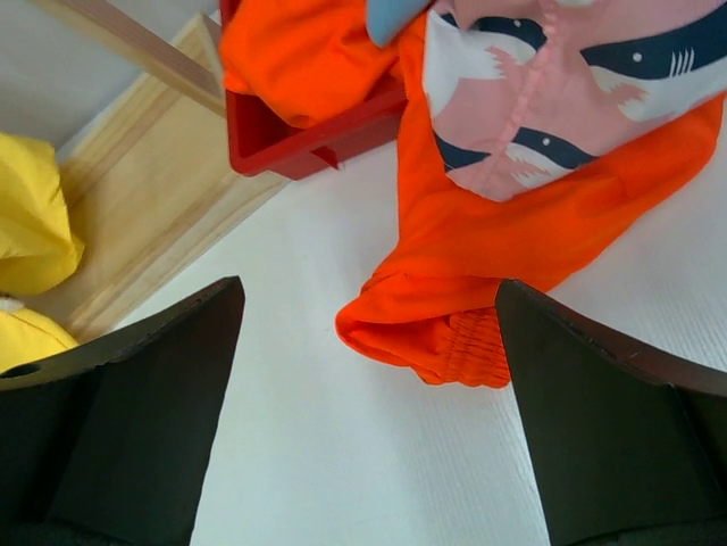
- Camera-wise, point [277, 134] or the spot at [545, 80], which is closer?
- the spot at [545, 80]
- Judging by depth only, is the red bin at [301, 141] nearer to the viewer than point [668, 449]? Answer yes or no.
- no
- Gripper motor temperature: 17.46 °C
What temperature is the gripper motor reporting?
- The gripper motor is reporting 17.46 °C.
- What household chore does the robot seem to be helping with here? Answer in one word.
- Laundry
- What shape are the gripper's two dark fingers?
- They are broad wedges that taper toward their tips.
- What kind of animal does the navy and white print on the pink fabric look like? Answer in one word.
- Shark
